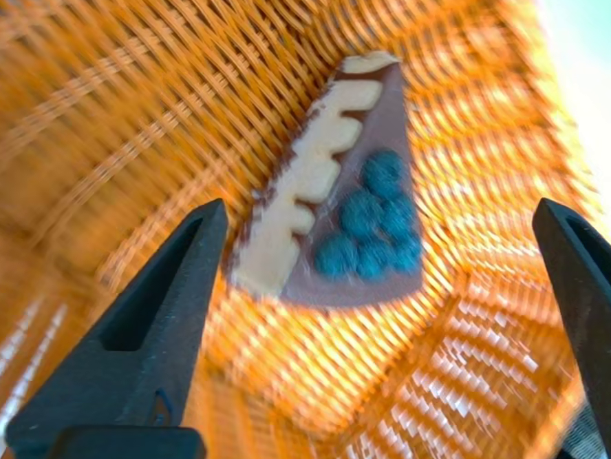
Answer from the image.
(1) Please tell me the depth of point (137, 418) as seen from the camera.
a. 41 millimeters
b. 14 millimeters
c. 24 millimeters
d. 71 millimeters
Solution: d. 71 millimeters
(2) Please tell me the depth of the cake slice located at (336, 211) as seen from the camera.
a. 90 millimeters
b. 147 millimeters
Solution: b. 147 millimeters
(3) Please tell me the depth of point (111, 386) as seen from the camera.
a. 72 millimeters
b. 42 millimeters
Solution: a. 72 millimeters
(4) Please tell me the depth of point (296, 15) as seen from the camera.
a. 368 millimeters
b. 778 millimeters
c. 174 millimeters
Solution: c. 174 millimeters
